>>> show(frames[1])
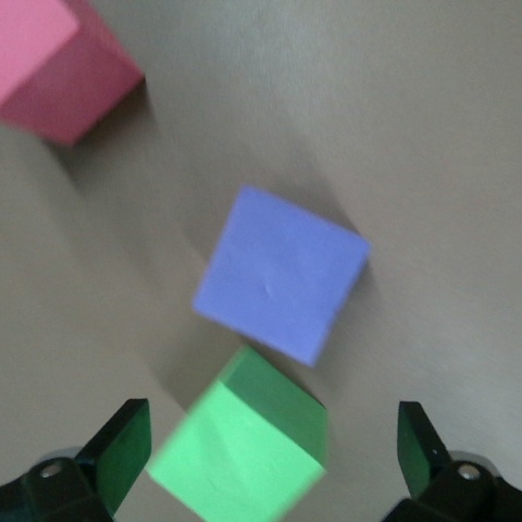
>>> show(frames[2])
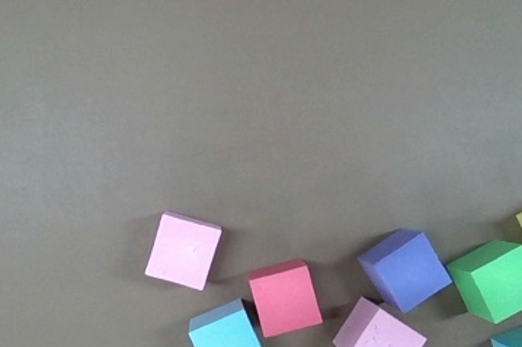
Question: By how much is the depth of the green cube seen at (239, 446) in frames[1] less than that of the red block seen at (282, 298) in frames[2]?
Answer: 14.4 inches

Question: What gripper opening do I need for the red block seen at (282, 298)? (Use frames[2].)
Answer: 2.4 inches

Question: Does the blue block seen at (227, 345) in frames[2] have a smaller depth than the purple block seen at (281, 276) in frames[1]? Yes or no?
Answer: No

